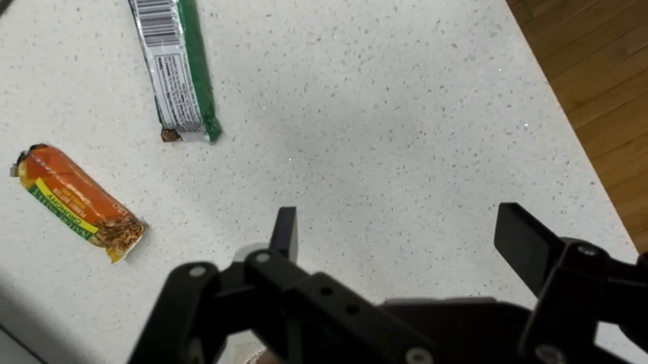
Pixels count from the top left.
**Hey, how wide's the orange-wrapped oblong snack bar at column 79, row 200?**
4.7 centimetres, roughly.

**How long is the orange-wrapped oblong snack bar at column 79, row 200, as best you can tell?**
Somewhere around 12.9 centimetres.

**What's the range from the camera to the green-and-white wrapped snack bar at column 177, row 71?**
Depth: 27.6 centimetres.

